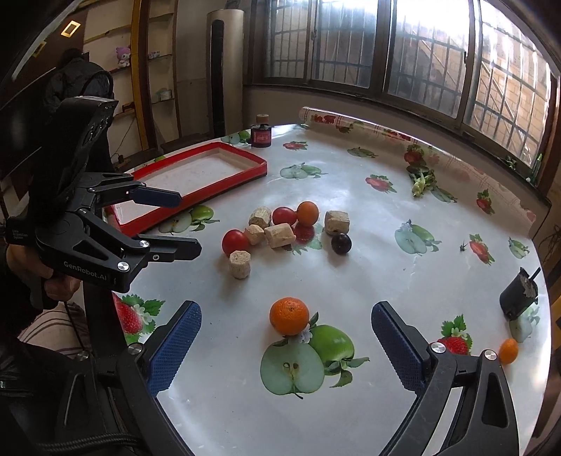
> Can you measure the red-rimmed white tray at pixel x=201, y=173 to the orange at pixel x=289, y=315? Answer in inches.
Straight line: 14.6 in.
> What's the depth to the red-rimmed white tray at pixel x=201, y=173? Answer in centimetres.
Roughly 42.3 cm from the viewpoint.
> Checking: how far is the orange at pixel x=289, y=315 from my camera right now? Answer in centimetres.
About 18.1 cm.
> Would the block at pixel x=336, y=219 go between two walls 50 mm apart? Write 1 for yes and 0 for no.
1
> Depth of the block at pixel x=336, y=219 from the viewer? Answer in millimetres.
Estimated at 282 mm.
